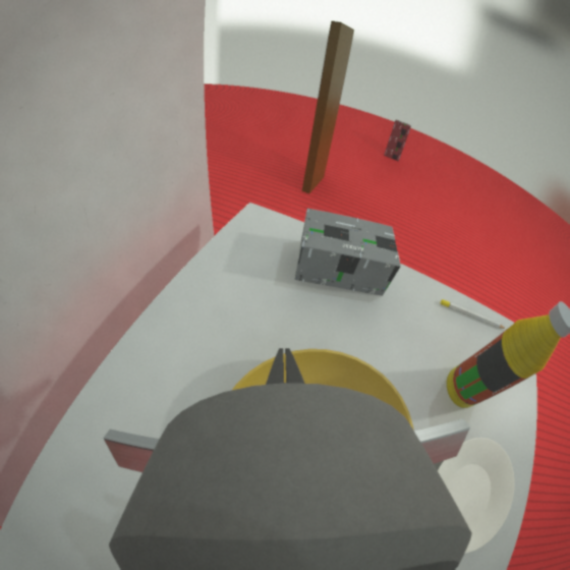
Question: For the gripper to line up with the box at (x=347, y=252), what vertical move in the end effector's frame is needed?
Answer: 3.8 cm up

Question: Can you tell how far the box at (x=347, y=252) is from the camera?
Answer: 30.3 cm

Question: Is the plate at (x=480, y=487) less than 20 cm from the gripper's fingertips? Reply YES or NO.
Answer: NO

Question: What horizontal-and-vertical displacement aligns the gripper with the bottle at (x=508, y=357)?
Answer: 21.4 cm right / 3.9 cm down

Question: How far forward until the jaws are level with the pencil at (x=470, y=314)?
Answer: 18.7 cm

